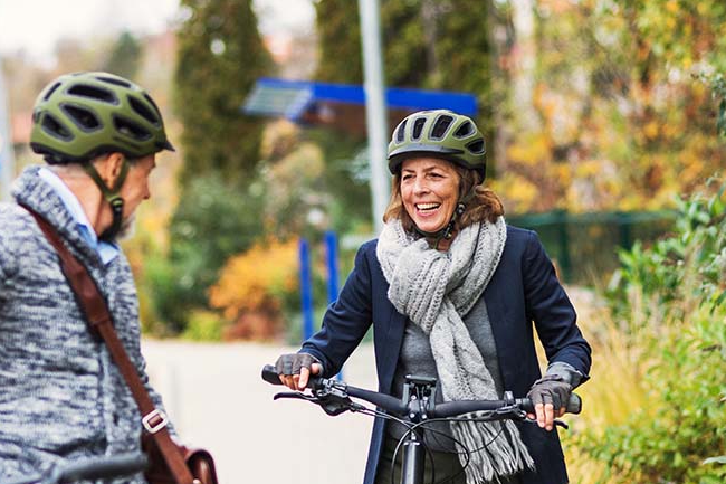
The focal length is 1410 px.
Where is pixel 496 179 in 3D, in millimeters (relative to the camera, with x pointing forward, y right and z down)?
(21483, 2007, -941)

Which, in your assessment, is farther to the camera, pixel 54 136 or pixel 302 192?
pixel 302 192

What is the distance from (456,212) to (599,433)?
3.41 meters

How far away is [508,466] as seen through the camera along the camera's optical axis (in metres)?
3.78

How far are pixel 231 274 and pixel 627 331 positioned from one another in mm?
16258

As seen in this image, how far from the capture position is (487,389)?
3.82 meters

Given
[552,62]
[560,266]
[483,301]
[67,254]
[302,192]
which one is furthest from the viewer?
[302,192]

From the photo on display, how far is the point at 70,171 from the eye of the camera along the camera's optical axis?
2946 mm

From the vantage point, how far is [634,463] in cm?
658

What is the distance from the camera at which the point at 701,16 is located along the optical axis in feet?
35.9

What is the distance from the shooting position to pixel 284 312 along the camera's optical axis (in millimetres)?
22413

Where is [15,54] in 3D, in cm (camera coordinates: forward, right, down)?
(7123, -1772, -958)

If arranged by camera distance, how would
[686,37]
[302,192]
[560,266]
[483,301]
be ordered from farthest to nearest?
1. [302,192]
2. [560,266]
3. [686,37]
4. [483,301]

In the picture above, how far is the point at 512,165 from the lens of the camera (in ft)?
65.3

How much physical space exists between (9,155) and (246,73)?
5832 mm

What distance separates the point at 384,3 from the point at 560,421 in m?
21.4

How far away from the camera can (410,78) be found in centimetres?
2483

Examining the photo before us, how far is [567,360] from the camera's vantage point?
3720 millimetres

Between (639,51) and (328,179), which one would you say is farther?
(328,179)

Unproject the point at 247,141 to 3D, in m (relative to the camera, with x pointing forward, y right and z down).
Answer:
(28.61, -2.35, -2.04)

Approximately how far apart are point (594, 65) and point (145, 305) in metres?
13.5

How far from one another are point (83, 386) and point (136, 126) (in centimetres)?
55

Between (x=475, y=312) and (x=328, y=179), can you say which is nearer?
(x=475, y=312)
